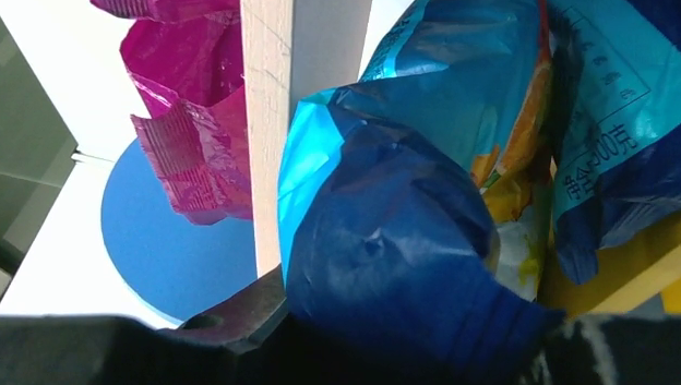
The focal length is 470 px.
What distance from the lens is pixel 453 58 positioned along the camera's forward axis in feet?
0.328

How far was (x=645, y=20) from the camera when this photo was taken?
11.4 cm

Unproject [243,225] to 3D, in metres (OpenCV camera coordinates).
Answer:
(-0.062, 0.021, 0.312)

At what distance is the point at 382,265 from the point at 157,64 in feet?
0.442

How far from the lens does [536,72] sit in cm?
11.5

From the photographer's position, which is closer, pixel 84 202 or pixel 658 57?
pixel 658 57

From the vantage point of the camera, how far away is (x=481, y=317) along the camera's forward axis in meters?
0.063

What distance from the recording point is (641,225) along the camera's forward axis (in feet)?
0.434

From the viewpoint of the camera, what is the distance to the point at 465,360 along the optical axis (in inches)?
2.53

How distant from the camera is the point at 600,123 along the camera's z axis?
12.7 cm

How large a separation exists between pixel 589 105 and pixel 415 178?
8.5 cm

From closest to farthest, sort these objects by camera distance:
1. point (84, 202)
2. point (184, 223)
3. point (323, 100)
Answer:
point (323, 100)
point (184, 223)
point (84, 202)

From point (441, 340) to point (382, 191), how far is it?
0.92 inches

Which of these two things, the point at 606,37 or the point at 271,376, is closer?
the point at 271,376

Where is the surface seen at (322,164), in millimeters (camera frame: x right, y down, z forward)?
(-3, -5, 82)

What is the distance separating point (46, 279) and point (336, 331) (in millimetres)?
942

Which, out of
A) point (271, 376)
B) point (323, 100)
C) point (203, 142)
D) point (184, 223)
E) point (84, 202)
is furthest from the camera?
point (84, 202)

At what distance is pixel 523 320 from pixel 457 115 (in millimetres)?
47

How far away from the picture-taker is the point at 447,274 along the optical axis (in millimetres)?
64

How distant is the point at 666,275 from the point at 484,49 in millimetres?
100

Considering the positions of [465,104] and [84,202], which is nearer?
[465,104]

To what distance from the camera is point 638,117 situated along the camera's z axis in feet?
0.389

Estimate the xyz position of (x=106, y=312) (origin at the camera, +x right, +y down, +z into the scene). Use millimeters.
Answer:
(-385, 198, 816)
